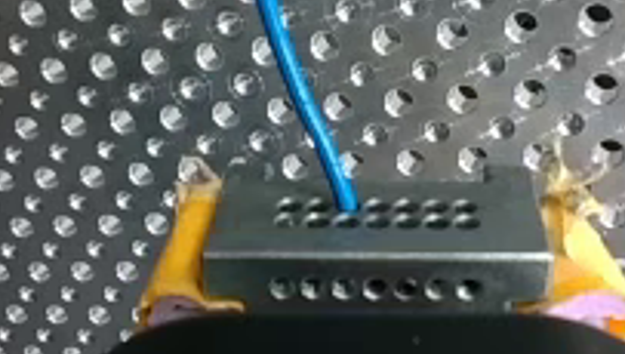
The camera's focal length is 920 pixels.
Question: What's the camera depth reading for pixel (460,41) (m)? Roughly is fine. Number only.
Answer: 0.26

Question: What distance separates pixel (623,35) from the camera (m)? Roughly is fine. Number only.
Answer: 0.24

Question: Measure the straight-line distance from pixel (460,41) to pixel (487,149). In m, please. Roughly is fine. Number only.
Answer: 0.03

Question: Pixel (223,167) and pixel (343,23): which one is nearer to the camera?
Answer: pixel (343,23)

